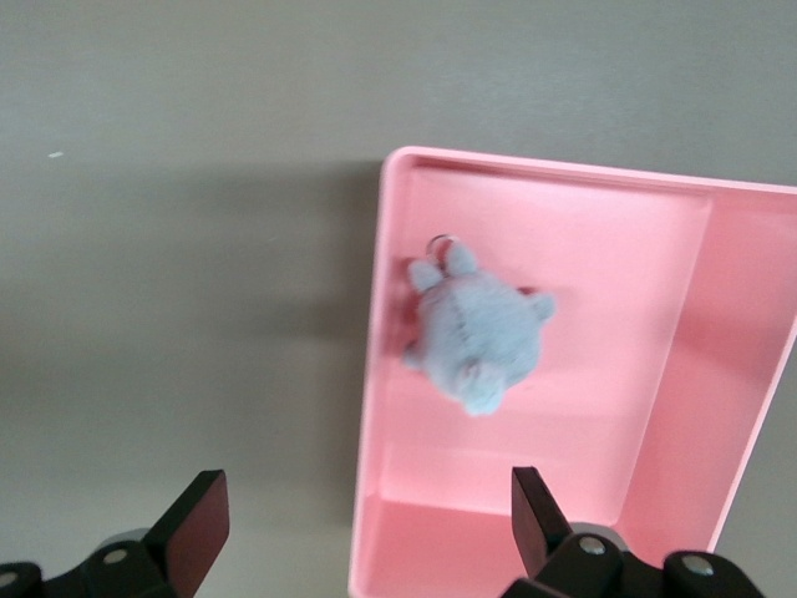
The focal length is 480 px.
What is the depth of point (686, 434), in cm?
35.1
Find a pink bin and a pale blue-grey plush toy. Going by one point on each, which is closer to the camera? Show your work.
Pink bin: pixel (670, 270), depth ≈ 35.8 cm
Pale blue-grey plush toy: pixel (477, 345), depth ≈ 31.1 cm
Comparison: 31.1 < 35.8
Answer: pale blue-grey plush toy
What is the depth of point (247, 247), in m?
0.372
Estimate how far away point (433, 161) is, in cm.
33.6
